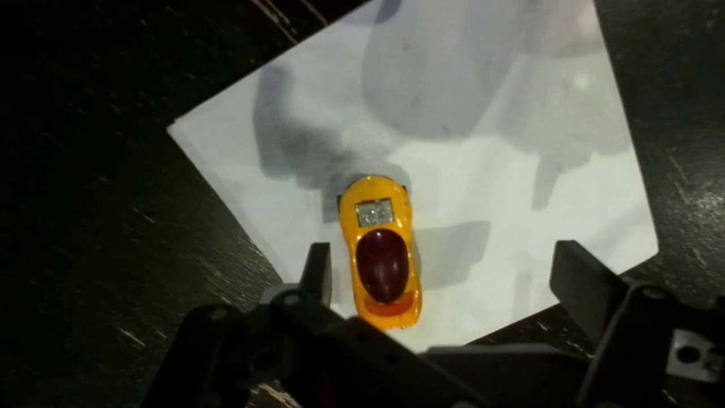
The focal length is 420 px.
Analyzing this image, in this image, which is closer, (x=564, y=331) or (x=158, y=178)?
(x=158, y=178)

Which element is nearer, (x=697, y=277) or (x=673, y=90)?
(x=673, y=90)

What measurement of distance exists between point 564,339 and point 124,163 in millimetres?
231

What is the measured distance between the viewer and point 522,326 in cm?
21.9

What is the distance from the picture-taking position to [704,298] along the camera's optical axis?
0.22 metres

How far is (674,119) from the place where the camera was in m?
0.18

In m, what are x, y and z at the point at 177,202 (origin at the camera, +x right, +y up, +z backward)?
(-0.080, 0.002, -0.177)

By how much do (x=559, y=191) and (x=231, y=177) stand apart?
0.475ft

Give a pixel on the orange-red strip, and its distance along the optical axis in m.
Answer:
(390, 308), 0.179 m

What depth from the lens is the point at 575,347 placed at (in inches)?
8.98

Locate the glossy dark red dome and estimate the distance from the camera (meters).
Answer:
[383, 267], 0.168 meters

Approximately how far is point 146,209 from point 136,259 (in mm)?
26

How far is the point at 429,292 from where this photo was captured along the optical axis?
0.21 m

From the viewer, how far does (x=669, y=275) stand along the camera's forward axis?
21.3 centimetres

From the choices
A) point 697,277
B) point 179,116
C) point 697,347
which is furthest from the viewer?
point 697,277

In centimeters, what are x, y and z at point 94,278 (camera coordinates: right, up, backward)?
(-12.2, -3.3, -18.8)

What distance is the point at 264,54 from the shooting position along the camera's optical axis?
0.513ft

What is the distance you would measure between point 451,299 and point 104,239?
16.2cm

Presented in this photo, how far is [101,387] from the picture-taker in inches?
8.37
